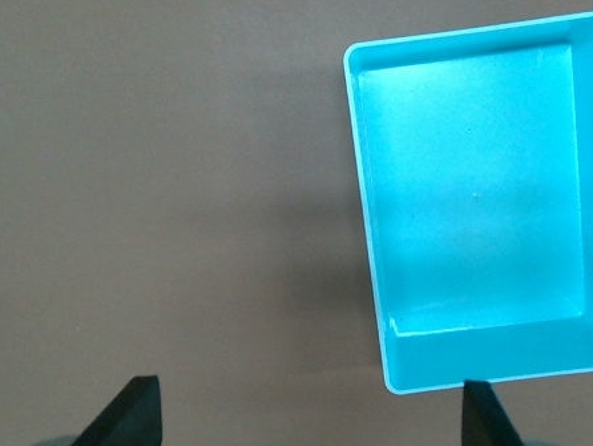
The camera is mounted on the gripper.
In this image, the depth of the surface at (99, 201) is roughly 57.4 cm.
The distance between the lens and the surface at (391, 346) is 54.3 cm.
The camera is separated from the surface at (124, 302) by 59.6 cm.
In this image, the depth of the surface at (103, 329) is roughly 60.6 cm.
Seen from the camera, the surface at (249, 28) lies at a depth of 51.8 cm.
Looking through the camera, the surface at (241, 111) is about 53.6 cm away.
